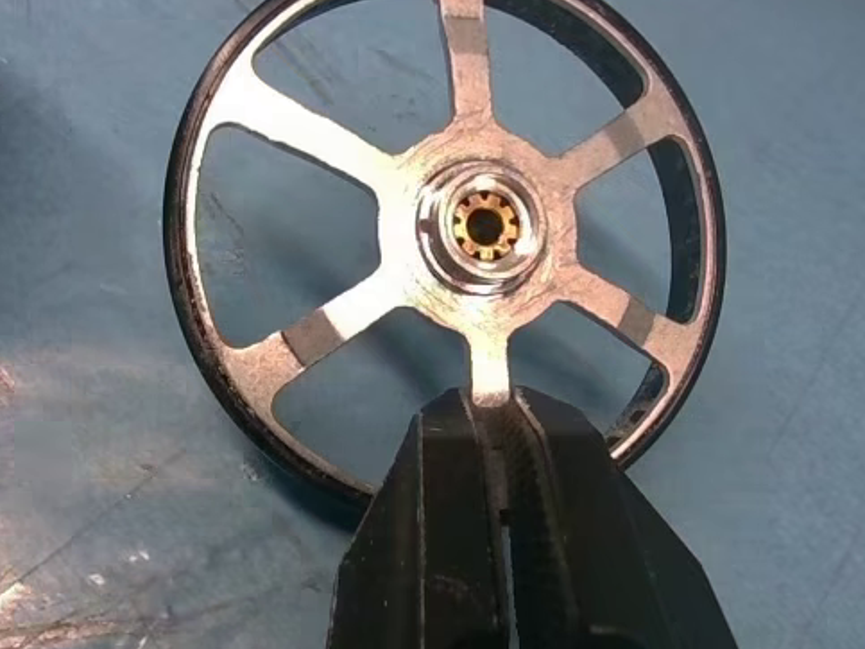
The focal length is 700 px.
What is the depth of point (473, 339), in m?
0.099
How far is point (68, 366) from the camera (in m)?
0.110
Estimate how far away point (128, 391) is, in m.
0.110
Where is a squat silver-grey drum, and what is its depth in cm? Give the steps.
Pixel: (477, 208)
Edge pixels: (167, 255), (715, 176)
Apparent span = √((715 - 167)² + (255 - 176)²) = 554 px
Real span ≈ 8.1 cm
Distance from the camera = focal length × real span / apparent span = 700 × 8.1 / 554 = 10.2 cm
